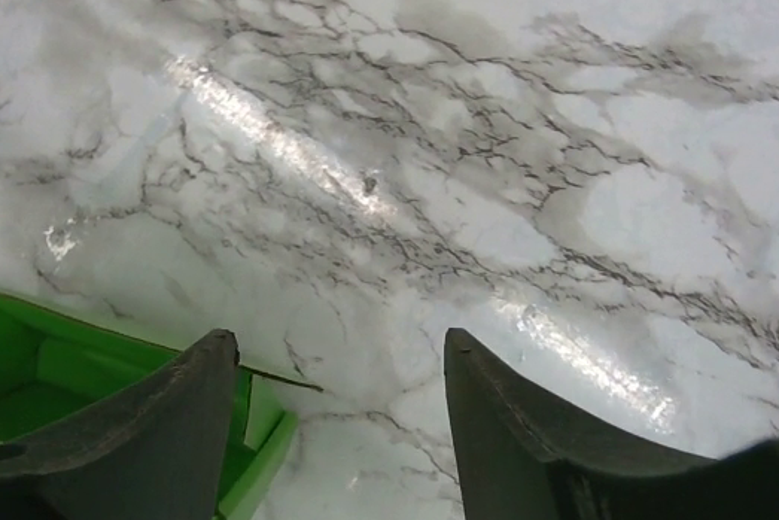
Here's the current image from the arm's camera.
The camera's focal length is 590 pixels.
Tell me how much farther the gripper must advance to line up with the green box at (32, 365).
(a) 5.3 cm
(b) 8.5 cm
a
